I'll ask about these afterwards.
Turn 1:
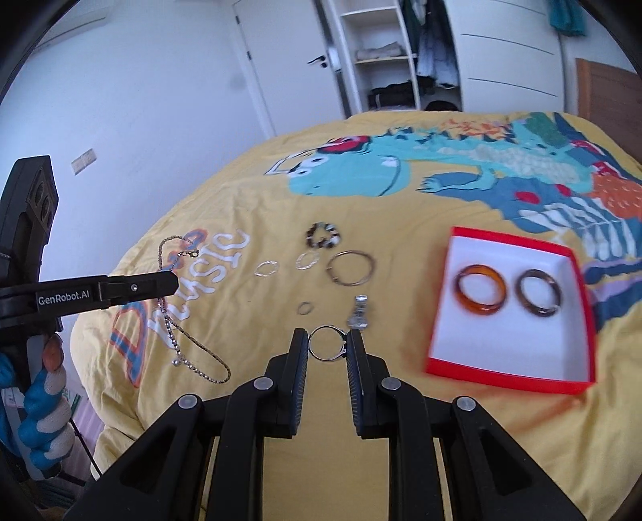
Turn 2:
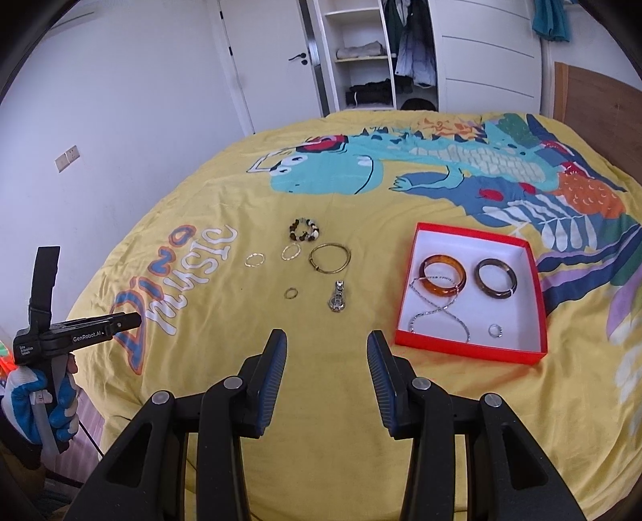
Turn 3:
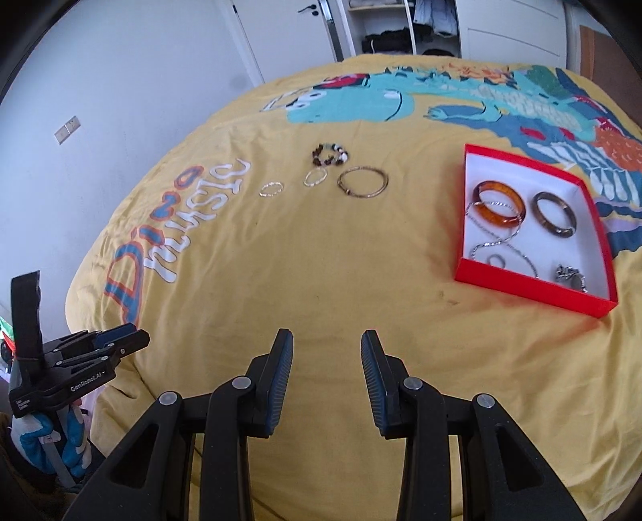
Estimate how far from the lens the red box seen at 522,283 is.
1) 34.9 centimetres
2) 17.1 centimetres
2
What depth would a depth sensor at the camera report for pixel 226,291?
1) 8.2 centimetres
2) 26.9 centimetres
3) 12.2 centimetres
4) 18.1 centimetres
2
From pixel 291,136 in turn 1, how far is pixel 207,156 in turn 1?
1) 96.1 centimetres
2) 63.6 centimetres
1
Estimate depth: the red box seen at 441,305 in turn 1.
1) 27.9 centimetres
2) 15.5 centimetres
1
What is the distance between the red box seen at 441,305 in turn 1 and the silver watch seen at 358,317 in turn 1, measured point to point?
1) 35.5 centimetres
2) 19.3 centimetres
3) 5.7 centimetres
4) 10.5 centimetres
4
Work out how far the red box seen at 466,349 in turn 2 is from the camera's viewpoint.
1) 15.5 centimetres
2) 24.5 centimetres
2
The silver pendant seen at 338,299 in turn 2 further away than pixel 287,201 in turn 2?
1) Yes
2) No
2
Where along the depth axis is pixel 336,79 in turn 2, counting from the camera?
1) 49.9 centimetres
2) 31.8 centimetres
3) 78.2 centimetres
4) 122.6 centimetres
4
